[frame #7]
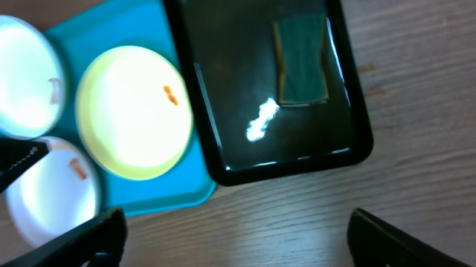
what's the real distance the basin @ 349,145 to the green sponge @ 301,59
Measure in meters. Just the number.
0.114

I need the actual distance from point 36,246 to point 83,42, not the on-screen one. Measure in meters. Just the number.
0.352

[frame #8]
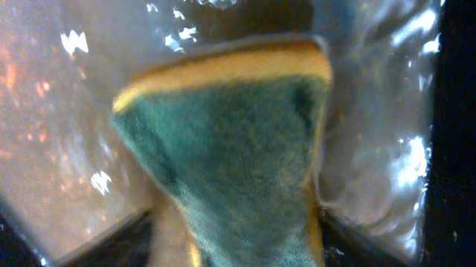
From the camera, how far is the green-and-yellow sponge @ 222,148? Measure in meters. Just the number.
0.082

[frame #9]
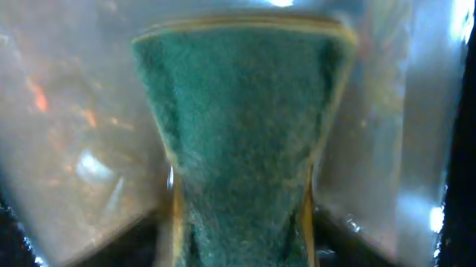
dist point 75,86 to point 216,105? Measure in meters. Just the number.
0.053

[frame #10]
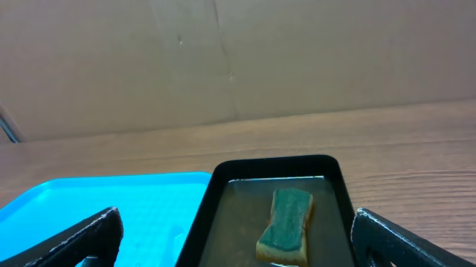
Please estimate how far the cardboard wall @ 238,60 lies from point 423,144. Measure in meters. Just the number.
0.410

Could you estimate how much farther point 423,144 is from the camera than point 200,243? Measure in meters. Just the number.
0.116

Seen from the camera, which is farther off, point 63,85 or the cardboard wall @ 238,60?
point 63,85

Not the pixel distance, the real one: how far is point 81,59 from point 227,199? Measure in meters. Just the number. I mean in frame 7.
0.305

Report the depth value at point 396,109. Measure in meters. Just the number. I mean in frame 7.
0.266

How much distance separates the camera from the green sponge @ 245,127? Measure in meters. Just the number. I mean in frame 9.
0.070

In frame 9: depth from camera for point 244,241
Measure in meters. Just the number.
0.079

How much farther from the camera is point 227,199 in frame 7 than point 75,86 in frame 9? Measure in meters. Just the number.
0.251

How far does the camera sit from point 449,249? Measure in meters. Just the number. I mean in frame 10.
0.244

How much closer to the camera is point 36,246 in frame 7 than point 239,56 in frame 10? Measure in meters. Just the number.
0.171

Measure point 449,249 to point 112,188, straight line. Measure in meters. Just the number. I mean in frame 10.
0.512

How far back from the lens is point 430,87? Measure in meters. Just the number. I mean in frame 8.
0.073

